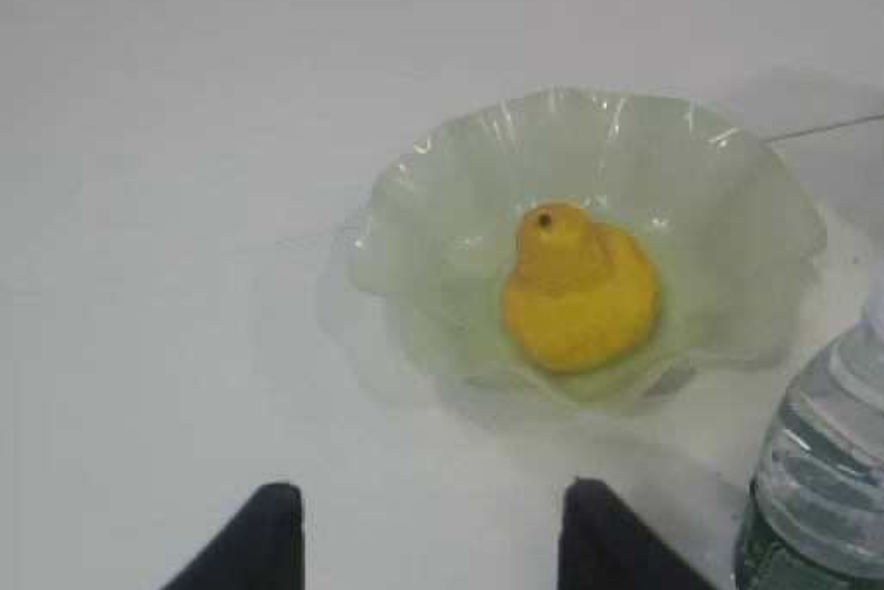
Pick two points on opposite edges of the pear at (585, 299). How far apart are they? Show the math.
True span ≈ 7.0 cm
Edges: (514, 266), (649, 330)
Span in the image = √((649 - 514)² + (330 - 266)²) = 149 px
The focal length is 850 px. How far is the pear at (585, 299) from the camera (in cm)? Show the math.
Depth = focal length × true span / span in the image = 850 × 7.0 / 149 = 39.9 cm
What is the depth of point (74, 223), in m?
0.55
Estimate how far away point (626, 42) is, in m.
0.61
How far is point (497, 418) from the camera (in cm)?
40.7
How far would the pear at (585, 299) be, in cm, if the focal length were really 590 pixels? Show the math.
Depth = focal length × true span / span in the image = 590 × 7.0 / 149 = 27.7 cm
